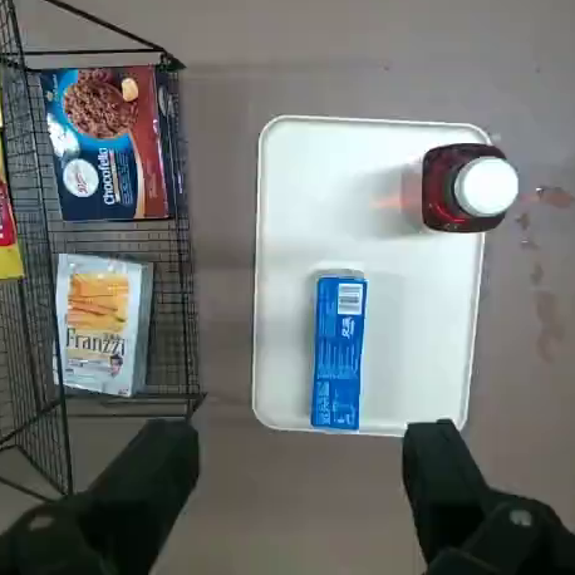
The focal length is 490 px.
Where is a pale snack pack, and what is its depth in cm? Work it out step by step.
Pixel: (102, 324)
Edges: (97, 392), (105, 258)
Apparent size = √((105 - 97)² + (392 - 258)²) = 134 px
True size ≈ 15.7 cm
Distance from the camera = focal length · true size / apparent size = 490 · 15.7 / 134 = 57.4 cm
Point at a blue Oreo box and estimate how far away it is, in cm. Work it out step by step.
Pixel: (338, 348)
Edges: (333, 429), (342, 272)
Apparent size = √((342 - 333)² + (429 - 272)²) = 157 px
True size ≈ 17.9 cm
Distance from the camera = focal length · true size / apparent size = 490 · 17.9 / 157 = 55.9 cm
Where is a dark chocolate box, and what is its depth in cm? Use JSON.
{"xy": [107, 145], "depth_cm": 50.6}
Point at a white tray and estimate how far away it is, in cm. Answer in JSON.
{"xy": [411, 324], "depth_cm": 59.2}
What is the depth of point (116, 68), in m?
0.49
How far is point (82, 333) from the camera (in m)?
0.55
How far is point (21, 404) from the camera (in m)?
0.62
